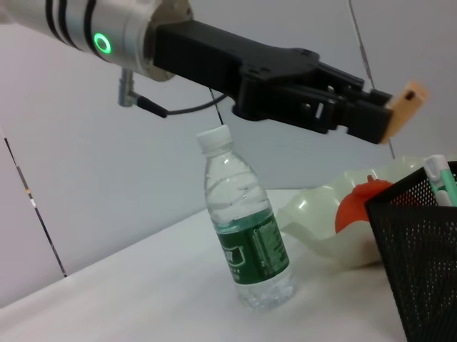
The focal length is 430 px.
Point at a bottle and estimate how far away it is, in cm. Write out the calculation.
Position in the image: (238, 206)
Edges: (212, 130), (274, 307)
Size in pixels = sqrt((274 - 212)**2 + (307 - 130)**2) = 188 px
Physical size ~ 18.3 cm
Distance = focal length * physical size / size in pixels = 430 * 18.3 / 188 = 41.9 cm
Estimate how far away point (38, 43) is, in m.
0.789
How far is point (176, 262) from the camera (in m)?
0.653
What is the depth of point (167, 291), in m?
0.556
